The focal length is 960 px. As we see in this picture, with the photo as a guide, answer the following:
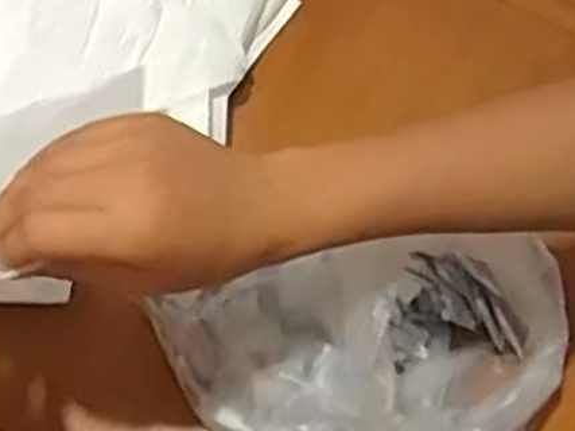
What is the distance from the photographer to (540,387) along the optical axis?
53.1 centimetres

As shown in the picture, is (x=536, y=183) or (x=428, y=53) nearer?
(x=536, y=183)

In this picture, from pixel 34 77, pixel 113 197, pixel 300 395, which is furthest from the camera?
pixel 34 77

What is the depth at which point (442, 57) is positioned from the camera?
0.683 meters

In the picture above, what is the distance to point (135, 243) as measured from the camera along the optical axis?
37.1cm

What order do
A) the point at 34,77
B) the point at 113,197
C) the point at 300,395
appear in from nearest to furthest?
the point at 113,197 → the point at 300,395 → the point at 34,77

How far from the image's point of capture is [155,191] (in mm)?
376

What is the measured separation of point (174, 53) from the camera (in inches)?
24.72

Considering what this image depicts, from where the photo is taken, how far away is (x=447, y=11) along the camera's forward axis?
669mm

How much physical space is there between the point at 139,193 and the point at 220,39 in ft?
0.899

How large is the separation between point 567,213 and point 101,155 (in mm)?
199

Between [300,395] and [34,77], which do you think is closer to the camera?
[300,395]

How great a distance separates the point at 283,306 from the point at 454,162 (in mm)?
150

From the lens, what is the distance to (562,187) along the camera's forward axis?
404 mm

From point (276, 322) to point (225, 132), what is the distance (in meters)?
0.158

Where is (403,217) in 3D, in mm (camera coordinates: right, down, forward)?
(50, 1, 415)

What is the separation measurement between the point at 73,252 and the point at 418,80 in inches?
15.39

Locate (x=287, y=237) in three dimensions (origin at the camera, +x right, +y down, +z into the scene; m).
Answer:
(0.000, 0.010, 0.410)

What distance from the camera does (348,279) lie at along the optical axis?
1.713ft

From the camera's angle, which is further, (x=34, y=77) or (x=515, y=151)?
(x=34, y=77)

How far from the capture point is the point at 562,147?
0.396 metres

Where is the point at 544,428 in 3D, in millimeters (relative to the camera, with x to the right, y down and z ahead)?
(145, 121, 541)

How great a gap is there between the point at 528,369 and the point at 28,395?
0.297 metres
